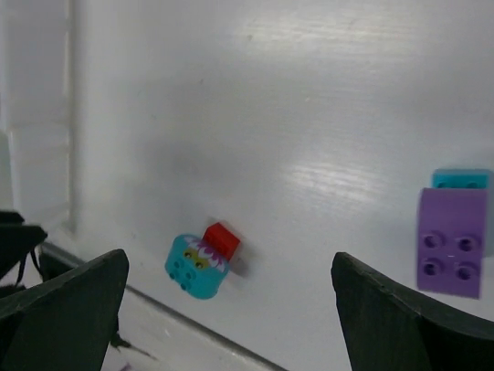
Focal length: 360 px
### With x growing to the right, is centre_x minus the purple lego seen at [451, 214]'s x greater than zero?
no

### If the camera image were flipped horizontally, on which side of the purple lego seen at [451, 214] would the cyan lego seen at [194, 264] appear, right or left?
right

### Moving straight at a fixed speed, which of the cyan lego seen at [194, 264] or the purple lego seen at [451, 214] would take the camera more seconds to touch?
the cyan lego

